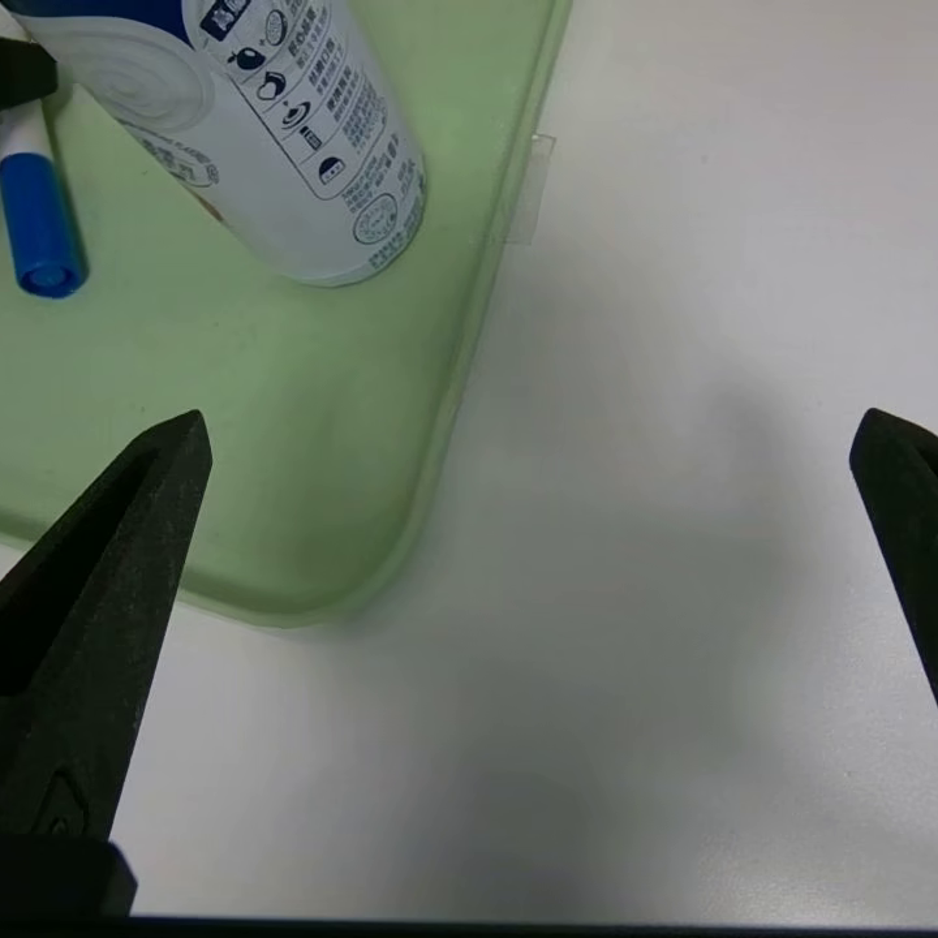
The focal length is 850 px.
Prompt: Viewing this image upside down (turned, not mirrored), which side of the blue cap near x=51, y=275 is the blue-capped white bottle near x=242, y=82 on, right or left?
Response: Left.

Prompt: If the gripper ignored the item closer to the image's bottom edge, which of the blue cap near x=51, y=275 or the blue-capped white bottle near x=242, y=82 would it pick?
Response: The blue-capped white bottle.

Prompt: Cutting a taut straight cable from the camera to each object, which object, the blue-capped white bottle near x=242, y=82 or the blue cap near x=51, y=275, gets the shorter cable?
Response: The blue-capped white bottle.

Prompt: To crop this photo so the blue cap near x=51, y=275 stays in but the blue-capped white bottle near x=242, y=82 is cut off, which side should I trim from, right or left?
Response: Right.

